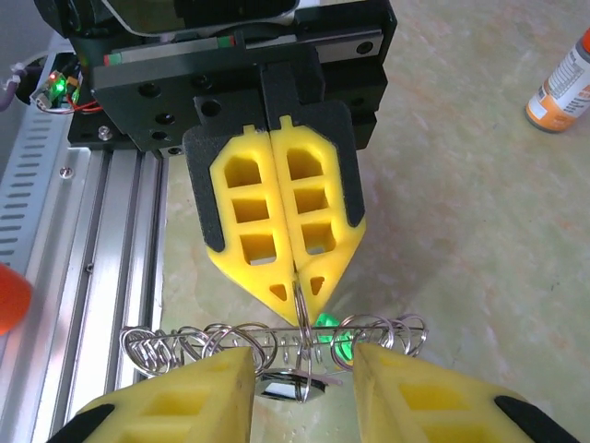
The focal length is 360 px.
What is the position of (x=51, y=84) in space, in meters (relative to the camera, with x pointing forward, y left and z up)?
(0.367, 0.255, 0.142)

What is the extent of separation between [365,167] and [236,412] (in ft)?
1.025

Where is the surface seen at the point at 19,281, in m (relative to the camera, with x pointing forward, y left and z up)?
(0.254, 0.199, -0.042)

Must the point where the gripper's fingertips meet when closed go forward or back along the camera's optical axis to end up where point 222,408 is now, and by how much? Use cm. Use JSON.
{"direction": "back", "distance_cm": 3.0}

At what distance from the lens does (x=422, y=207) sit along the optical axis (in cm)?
34.1

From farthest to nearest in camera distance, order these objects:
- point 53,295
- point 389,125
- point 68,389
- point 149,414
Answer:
point 389,125 → point 53,295 → point 68,389 → point 149,414

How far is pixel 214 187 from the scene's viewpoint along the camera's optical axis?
4.30 inches

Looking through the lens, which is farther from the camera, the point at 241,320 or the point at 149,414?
the point at 241,320

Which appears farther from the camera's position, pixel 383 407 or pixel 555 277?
pixel 555 277

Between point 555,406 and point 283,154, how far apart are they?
0.957 ft

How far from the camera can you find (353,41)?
0.124 metres

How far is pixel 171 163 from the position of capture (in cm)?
33.7

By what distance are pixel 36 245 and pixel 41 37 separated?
0.936 feet

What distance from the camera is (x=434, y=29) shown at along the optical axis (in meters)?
0.496

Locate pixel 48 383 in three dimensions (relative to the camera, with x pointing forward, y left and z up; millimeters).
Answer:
(242, 170, -110)

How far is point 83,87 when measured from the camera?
0.368 m

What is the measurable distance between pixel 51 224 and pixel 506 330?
15.15 inches

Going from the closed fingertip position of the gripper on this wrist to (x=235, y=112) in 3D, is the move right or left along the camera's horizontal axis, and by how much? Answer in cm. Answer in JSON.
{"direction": "left", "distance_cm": 2.1}

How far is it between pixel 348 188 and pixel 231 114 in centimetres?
4.3

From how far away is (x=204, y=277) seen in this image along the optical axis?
0.940ft

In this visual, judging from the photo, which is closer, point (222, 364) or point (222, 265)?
point (222, 364)

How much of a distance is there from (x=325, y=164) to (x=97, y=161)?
299mm

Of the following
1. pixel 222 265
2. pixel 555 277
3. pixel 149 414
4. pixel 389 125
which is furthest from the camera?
pixel 389 125

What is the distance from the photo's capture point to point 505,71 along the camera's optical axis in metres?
0.461

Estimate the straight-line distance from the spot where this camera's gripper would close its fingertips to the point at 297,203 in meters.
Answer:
0.049

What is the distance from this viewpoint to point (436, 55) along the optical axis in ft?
1.522

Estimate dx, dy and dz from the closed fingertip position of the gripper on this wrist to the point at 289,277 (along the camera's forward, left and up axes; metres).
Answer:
(0.019, 0.004, 0.019)
